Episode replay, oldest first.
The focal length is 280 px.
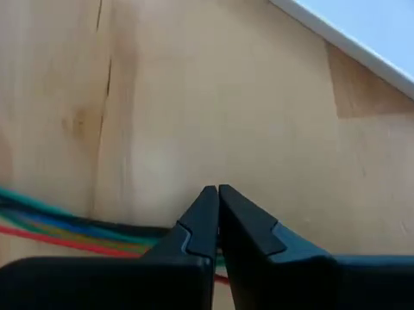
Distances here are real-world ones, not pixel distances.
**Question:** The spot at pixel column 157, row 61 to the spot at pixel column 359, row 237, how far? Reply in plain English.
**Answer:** It comes to 4.4 in.

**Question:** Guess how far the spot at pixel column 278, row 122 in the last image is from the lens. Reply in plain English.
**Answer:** It's roughly 4.7 in from the lens.

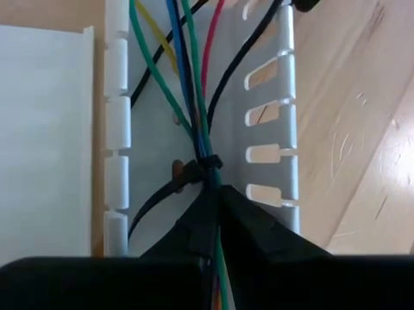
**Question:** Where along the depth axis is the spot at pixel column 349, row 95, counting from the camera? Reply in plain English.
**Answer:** Roughly 5.4 in.

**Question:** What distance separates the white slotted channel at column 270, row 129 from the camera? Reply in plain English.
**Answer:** I'd estimate 3.8 in.

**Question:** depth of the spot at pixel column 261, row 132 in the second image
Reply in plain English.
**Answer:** Looks like 4.0 in.

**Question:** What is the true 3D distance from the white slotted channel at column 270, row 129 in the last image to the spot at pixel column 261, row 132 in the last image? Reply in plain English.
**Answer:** 0.2 in

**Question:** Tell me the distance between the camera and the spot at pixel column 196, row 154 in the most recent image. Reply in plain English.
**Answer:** Somewhere near 4.2 in.

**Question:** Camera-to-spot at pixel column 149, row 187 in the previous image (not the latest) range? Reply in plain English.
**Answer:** Approximately 4.6 in.

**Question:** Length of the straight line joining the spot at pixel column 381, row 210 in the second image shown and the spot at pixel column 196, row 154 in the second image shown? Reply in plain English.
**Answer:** Estimated: 3.9 in.

